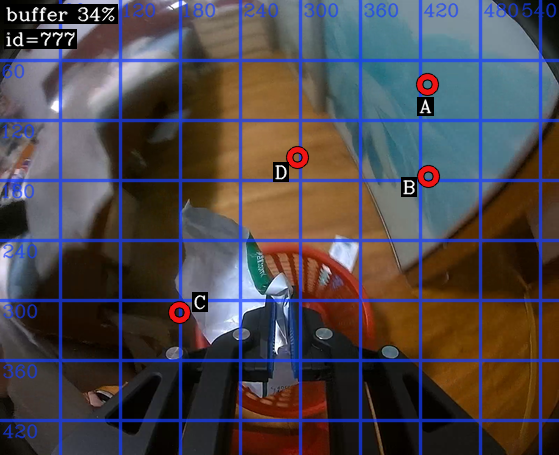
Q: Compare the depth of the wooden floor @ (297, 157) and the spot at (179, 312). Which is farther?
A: wooden floor @ (297, 157)
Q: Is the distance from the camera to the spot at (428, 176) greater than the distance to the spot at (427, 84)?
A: Yes
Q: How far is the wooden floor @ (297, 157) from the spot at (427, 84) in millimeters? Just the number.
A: 573
